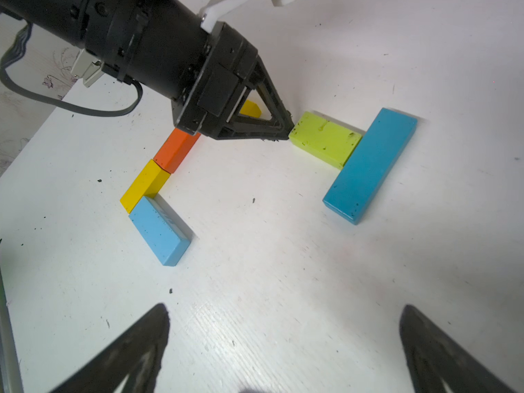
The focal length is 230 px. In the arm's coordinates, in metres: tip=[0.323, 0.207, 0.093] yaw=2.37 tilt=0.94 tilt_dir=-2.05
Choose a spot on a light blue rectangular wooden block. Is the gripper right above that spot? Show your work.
Light blue rectangular wooden block: at (360, 179)
Spot straight below the gripper: (322, 309)
Offset right in the image ≈ 0.037 m
Offset up in the image ≈ 0.085 m
Image right, in the arm's axes = (cos(yaw), sin(yaw)) = (cos(2.37), sin(2.37)) = (-0.717, 0.697)
Image up, in the arm's axes = (-sin(yaw), cos(yaw)) = (-0.697, -0.717)
Move = offset right × image right + offset up × image up = 0.037 × (-0.717, 0.697) + 0.085 × (-0.697, -0.717) = (-0.086, -0.035) m
Goal = tip + move = (0.323, 0.207) + (-0.086, -0.035) = (0.237, 0.172) m
Length of the move = √((-0.086)² + (-0.035)²) = 0.093 m
Lined up (within 0.02 m)? 0.093 ≥ 0.02, so no
